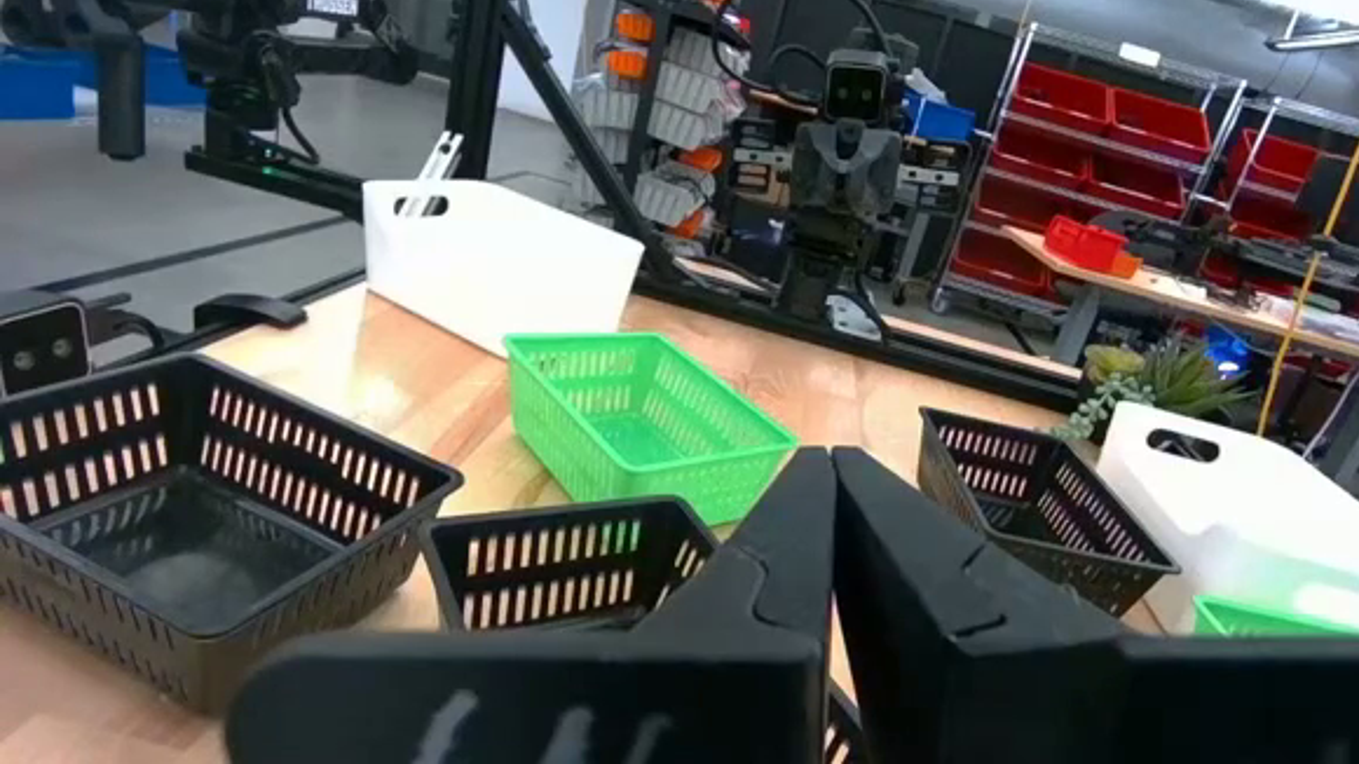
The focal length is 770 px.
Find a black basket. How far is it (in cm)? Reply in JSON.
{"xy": [212, 509], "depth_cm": 31.6}
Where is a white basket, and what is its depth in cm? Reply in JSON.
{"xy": [1278, 544], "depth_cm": 37.7}
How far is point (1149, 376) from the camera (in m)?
0.641
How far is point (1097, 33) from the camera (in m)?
4.075
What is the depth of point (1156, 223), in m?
3.184
